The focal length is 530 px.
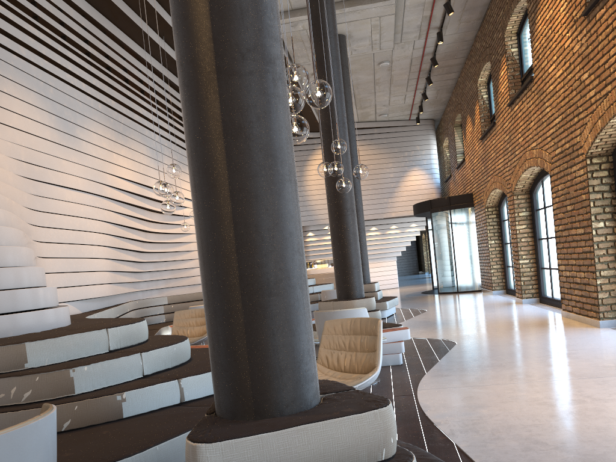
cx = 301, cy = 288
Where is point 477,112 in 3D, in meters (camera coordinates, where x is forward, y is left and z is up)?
(13.07, -4.34, 4.33)

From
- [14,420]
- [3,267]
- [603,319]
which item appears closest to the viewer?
[14,420]

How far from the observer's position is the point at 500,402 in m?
4.05

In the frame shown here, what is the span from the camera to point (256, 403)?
5.65ft

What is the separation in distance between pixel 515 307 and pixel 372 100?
905cm

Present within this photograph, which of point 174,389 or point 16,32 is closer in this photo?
point 174,389

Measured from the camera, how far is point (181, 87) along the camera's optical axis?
5.85 feet

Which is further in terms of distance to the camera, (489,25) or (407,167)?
(407,167)

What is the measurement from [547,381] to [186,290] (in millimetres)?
8128

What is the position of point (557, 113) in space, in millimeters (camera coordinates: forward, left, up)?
(7629, -3684, 2509)

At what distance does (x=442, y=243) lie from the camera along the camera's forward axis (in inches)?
603

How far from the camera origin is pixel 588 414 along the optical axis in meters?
3.57

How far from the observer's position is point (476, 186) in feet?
47.1

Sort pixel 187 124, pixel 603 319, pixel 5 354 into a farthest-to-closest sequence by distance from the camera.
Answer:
pixel 603 319 > pixel 5 354 > pixel 187 124

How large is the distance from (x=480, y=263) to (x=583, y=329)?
319 inches

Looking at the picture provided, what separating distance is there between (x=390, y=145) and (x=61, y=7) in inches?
545

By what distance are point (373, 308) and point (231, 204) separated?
213 inches

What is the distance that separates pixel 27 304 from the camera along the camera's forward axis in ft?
13.7

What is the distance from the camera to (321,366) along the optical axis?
4079 millimetres

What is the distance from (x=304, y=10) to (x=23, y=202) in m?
6.97

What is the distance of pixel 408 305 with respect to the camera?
42.9 feet

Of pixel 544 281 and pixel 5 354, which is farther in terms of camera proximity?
pixel 544 281

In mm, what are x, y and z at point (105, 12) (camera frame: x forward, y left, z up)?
(8162, 3020, 4239)
